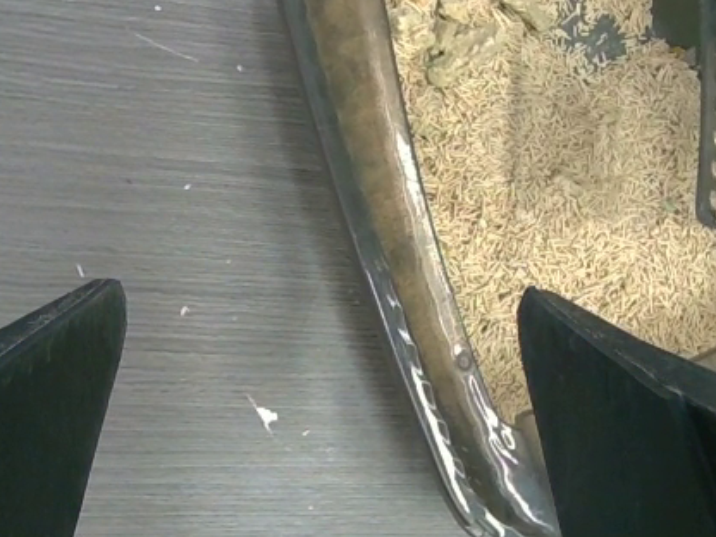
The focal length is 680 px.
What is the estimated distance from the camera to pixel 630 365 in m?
0.099

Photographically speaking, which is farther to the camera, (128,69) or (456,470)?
(128,69)

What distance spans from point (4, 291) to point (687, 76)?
1.324 feet

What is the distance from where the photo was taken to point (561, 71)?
39.6 centimetres

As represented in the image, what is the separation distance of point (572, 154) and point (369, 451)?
0.659 ft

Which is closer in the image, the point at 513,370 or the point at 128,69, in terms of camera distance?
the point at 128,69

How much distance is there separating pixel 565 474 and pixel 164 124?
29.1 cm

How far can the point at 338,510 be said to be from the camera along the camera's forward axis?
1.174 ft

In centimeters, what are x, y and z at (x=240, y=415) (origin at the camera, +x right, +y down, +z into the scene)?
(-6.1, 7.6, 35.0)

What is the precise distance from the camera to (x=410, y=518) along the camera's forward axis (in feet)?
1.201

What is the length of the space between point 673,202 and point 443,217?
0.147 m

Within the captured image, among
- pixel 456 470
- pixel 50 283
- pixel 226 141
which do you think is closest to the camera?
pixel 456 470

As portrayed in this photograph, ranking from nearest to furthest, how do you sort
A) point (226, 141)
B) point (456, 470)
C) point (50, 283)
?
1. point (456, 470)
2. point (50, 283)
3. point (226, 141)

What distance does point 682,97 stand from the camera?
400 millimetres

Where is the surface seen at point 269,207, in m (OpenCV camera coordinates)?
(-0.048, -0.033, 0.361)

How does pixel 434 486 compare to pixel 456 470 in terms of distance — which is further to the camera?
pixel 434 486

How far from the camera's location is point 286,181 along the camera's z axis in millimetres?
364

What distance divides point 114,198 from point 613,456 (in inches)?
11.74

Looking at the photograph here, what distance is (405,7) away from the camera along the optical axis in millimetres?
350

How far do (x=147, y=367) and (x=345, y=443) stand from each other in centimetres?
11.0

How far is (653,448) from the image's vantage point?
0.091 metres

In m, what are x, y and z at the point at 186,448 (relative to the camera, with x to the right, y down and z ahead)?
(-0.087, 0.091, 0.343)

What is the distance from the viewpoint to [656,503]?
90 mm
